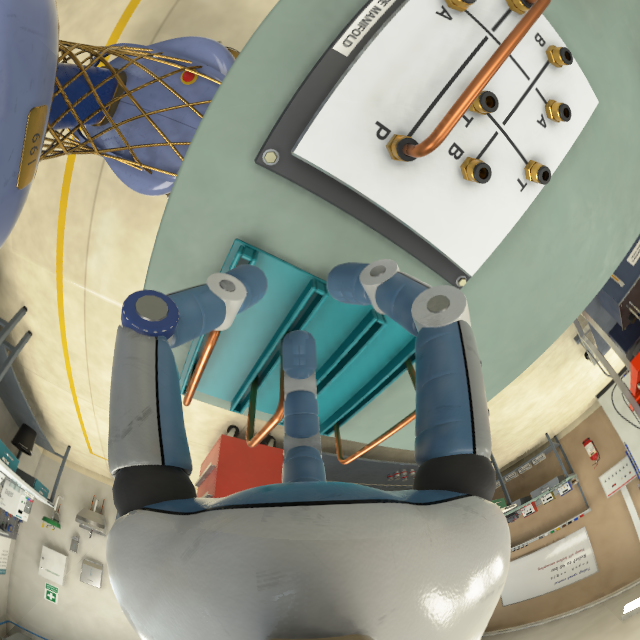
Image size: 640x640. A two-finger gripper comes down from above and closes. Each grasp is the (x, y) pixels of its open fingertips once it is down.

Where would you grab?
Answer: [[465, 194], [477, 145]]

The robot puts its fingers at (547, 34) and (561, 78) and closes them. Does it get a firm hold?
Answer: Yes

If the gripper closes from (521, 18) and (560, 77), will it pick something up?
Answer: No

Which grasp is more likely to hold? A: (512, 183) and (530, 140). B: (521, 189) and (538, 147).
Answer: B

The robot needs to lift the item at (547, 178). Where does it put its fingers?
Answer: [[529, 191], [537, 149]]

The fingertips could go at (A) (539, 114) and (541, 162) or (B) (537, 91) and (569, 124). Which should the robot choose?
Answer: B

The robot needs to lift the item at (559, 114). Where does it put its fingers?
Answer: [[551, 87], [555, 133]]

